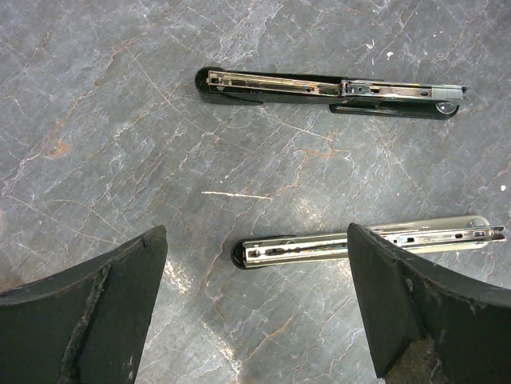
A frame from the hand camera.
The approach depth from the fingertips to the long silver metal bar near (423, 236) is about 8.5 cm.
The side offset from the fingertips to the long silver metal bar near (423, 236) works out to 16.6 cm right.
